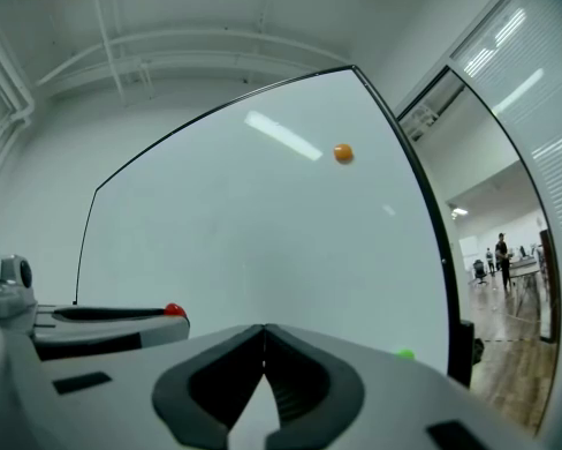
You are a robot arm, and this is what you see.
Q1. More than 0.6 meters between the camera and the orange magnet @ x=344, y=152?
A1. no

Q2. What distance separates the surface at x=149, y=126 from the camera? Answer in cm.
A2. 115.4 centimeters

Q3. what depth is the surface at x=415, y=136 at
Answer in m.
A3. 2.239 meters

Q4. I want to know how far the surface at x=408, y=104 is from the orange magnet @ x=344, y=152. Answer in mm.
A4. 1423 millimeters

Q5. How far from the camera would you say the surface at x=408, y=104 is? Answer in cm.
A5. 104.1 centimeters

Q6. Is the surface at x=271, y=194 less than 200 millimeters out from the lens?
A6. no

